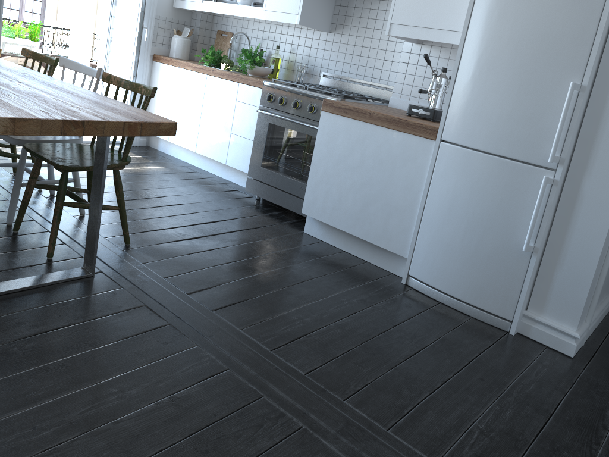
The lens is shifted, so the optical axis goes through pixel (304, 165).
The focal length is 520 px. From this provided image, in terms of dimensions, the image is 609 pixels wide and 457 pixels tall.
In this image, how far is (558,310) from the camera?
245 centimetres

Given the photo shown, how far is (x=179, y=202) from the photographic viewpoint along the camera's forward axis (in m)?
3.55

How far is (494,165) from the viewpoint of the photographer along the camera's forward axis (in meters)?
2.52

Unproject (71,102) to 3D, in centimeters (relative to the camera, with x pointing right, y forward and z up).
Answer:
(-103, 230, 28)

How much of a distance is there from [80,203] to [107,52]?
47.1 feet

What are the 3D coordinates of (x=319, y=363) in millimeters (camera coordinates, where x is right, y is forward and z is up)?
(55, 1963, -739)

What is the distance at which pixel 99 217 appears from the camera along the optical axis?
224 cm

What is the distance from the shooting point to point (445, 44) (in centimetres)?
342

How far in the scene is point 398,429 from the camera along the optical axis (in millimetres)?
1677

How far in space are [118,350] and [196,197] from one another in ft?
6.48

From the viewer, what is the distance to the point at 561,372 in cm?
224

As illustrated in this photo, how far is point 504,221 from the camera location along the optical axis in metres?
2.50

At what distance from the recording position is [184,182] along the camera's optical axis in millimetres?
4040

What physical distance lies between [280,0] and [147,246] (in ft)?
7.24

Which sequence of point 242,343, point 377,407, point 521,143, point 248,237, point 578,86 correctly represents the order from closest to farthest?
point 377,407 < point 242,343 < point 578,86 < point 521,143 < point 248,237

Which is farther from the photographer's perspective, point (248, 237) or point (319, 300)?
point (248, 237)

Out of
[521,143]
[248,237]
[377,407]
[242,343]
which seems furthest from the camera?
[248,237]

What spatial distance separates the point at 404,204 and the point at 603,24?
1.27 m

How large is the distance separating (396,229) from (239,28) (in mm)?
2763

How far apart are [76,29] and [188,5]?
29.8 ft

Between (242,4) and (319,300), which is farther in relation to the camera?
(242,4)

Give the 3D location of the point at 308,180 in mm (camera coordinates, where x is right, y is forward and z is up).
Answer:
(24, 3298, -92)

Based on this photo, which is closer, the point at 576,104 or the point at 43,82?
the point at 576,104
